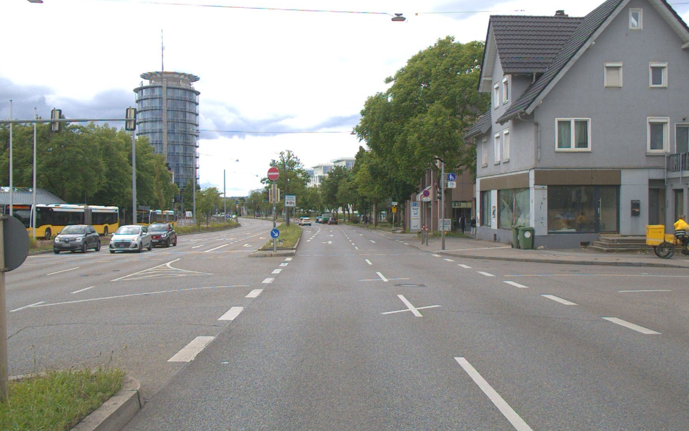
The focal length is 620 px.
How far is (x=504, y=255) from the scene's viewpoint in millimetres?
24351

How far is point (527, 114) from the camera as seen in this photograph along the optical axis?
29883 millimetres

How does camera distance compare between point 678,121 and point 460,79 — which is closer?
point 678,121

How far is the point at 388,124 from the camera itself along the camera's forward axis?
151ft

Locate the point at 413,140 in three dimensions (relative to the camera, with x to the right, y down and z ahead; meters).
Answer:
(4.85, -5.05, 43.47)

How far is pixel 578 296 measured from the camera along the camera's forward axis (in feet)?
41.8

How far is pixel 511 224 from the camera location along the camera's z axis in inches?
1312

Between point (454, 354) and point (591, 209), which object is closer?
point (454, 354)

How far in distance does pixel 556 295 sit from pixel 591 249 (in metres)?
16.1

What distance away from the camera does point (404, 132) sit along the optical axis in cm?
4570

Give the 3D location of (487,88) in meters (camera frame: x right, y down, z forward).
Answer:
(8.45, -7.18, 36.49)

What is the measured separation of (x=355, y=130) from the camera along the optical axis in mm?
48658

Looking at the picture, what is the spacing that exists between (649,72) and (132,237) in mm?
27771

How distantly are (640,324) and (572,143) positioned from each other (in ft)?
68.6

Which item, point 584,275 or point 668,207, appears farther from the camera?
point 668,207

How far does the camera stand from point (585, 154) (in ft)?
94.5

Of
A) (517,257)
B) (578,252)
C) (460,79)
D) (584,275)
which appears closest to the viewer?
(584,275)

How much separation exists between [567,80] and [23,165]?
6447 centimetres

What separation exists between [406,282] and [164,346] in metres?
9.00

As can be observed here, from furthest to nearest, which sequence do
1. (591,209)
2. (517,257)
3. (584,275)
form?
(591,209) > (517,257) > (584,275)

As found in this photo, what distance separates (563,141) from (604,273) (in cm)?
1237

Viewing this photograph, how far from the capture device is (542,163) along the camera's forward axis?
28.7 m

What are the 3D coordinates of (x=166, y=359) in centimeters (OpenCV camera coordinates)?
(-193, 149, 675)
